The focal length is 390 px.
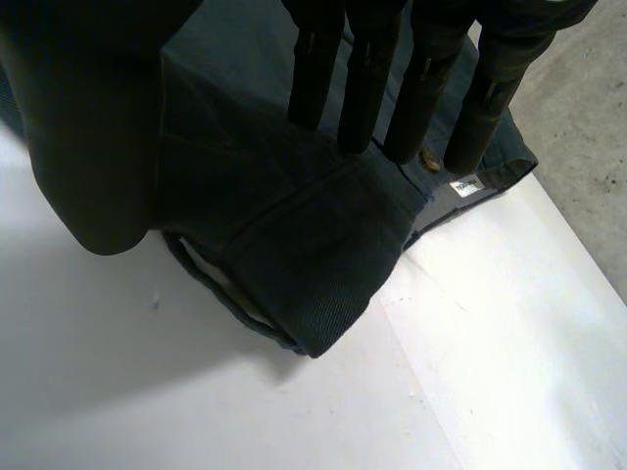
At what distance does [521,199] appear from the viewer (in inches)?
17.99

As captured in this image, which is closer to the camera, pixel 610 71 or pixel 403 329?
pixel 403 329

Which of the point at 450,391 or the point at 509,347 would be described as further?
the point at 509,347

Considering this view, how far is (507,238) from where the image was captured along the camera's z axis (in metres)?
0.342

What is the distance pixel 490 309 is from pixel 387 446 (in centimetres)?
13.9

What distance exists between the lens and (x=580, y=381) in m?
0.276

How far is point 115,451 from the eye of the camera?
0.305 ft

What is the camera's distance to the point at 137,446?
96 mm

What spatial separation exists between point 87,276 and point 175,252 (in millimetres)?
27

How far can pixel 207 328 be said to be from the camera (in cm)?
12.2

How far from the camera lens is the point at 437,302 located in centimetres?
20.9

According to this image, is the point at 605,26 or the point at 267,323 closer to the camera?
the point at 267,323

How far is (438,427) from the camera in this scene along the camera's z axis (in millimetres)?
160

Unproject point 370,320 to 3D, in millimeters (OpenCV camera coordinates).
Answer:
(26, 39, 168)

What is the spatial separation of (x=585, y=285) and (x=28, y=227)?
522mm

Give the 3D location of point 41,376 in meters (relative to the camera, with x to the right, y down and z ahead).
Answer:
(-0.064, 0.035, 0.092)

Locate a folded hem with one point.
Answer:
(295,246)

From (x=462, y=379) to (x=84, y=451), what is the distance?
16.2 centimetres
